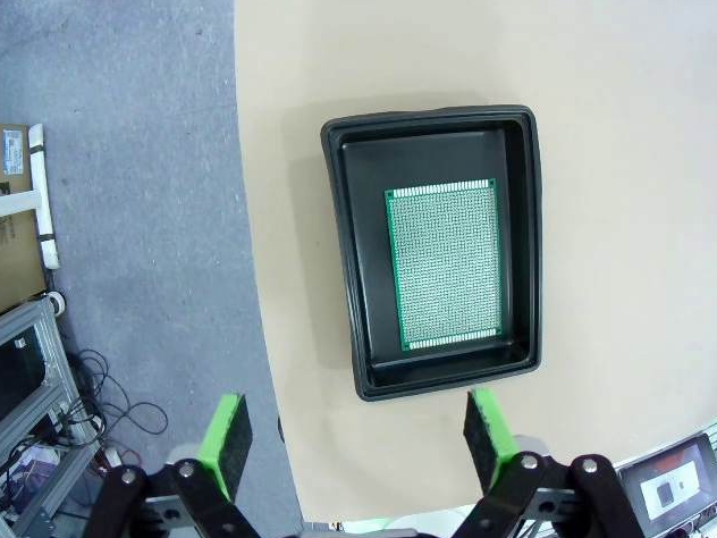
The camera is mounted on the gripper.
closer: the point at (550,292) or the point at (280,505): the point at (550,292)
how much farther the point at (204,338) is than the point at (507,280): 94.0 centimeters
the point at (328,139) camera range: 23.3 centimeters
camera-to-point at (608,433) distance: 34.9 centimeters
range the point at (328,139) to the point at (507,280): 16.7 centimeters
estimated 3D distance, the point at (92,476) to the point at (608,433): 196.2 centimeters
the point at (92,476) range from camera: 139.7 centimeters
